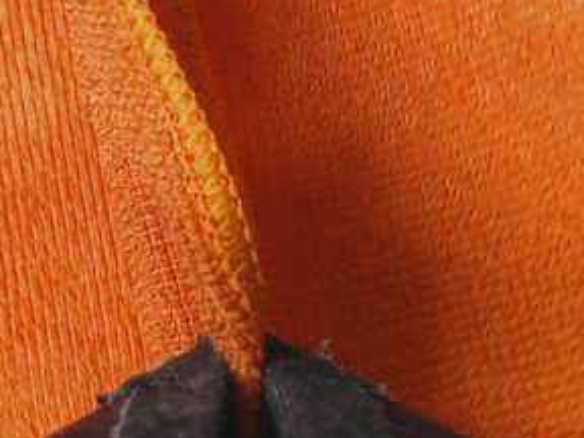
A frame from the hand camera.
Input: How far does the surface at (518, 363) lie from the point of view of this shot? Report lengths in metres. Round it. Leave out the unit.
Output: 0.18
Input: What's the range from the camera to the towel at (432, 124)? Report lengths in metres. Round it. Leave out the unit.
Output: 0.20
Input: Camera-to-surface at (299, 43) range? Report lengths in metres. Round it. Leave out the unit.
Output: 0.20
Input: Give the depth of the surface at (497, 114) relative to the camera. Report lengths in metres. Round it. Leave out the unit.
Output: 0.20
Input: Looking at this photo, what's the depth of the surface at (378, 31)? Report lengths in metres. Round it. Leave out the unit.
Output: 0.20
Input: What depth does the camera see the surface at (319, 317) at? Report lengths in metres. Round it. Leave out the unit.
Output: 0.19
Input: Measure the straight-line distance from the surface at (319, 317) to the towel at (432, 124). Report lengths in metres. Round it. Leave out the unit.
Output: 0.03
